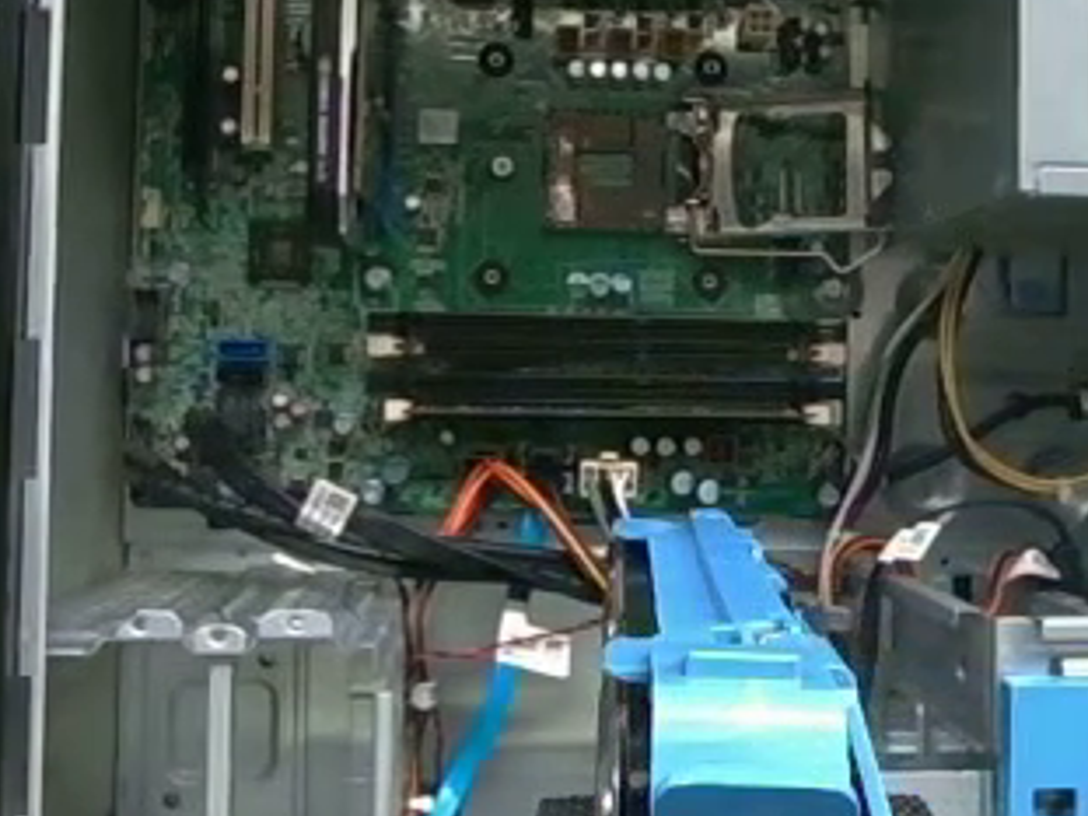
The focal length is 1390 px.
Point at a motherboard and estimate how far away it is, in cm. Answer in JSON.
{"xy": [512, 152], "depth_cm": 47.7}
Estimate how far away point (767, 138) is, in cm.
48.2
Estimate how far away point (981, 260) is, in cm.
47.9
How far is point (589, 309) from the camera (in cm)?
47.7
